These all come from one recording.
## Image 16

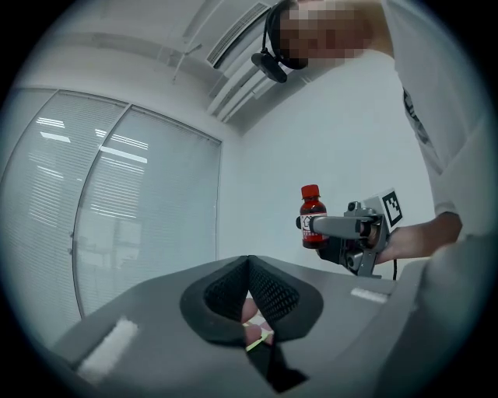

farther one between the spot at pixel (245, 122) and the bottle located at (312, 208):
The spot at pixel (245, 122)
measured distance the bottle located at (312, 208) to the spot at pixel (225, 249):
101.3 cm
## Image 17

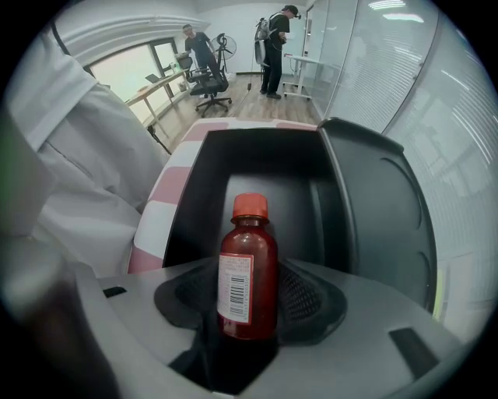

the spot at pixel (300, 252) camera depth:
12.3 cm
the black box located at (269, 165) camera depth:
17.3 cm
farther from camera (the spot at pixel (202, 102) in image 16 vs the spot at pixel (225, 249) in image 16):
The spot at pixel (202, 102) in image 16
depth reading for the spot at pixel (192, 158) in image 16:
109.0 cm
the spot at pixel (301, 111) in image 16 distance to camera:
95.0 cm
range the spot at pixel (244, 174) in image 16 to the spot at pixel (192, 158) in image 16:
60.2 cm
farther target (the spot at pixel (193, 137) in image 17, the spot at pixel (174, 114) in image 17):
The spot at pixel (174, 114) in image 17
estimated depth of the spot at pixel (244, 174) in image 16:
136.4 cm
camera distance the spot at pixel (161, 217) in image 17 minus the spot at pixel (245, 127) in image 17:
-7.0 cm
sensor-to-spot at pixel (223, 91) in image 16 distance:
108.7 cm
